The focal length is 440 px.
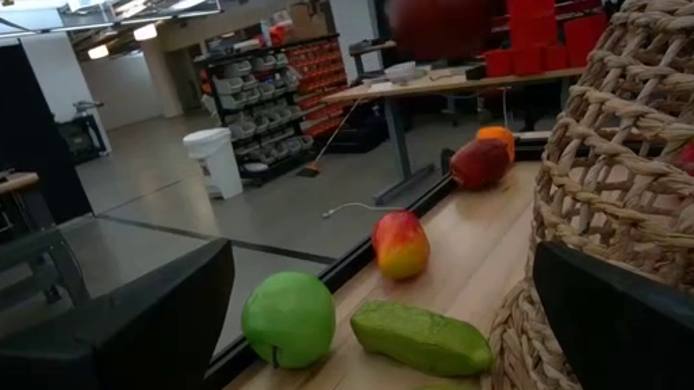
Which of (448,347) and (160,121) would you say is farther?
(160,121)

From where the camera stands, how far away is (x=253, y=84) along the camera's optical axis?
13.766ft

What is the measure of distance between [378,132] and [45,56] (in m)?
3.866

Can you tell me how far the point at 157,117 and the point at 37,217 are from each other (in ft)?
13.067

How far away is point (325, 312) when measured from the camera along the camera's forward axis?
1.249 ft

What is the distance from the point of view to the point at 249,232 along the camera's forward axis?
9.925 ft

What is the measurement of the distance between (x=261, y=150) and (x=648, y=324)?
431.3 centimetres

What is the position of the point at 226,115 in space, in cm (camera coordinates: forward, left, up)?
(409.0, 112.3, 73.9)

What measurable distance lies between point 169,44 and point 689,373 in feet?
21.080

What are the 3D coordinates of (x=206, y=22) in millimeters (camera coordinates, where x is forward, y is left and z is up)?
(5572, 1801, 2208)

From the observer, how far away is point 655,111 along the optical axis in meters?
0.179

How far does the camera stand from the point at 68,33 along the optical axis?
16.667 feet

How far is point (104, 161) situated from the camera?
17.732 feet

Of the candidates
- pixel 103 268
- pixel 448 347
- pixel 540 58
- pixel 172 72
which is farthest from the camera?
pixel 172 72

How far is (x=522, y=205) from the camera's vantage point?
604mm

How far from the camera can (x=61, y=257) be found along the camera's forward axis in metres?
2.067

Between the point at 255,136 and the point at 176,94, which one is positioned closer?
the point at 255,136

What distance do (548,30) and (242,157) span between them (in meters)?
2.951

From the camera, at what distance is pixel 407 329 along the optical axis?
0.347 m

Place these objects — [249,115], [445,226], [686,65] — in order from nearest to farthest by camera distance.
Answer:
[686,65]
[445,226]
[249,115]

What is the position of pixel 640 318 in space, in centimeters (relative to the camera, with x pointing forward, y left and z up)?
(7.3, -5.0, -2.1)

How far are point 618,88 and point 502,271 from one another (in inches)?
11.29

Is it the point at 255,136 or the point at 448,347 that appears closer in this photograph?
the point at 448,347
